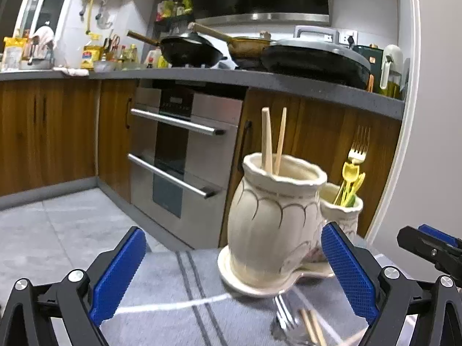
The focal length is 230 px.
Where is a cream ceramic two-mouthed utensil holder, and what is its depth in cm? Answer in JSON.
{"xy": [274, 216], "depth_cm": 19.2}
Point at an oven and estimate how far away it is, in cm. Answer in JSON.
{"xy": [188, 188], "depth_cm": 75.7}
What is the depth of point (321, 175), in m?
0.211
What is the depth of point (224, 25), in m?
1.246
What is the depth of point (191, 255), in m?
0.282
